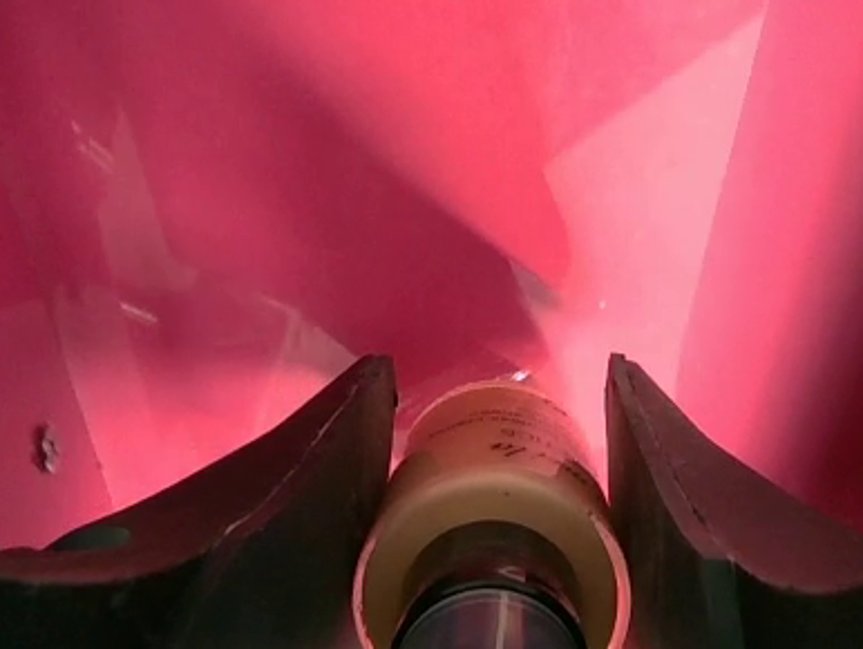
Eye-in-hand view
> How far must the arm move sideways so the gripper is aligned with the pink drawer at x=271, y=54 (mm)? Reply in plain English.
The left-right offset of the pink drawer at x=271, y=54 with respect to the end effector is 30 millimetres to the left.
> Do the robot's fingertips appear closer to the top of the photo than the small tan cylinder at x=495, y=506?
Yes.
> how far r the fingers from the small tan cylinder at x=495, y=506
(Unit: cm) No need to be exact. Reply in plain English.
The small tan cylinder at x=495, y=506 sits 4 centimetres from the gripper's fingertips.
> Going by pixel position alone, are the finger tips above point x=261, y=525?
Yes.
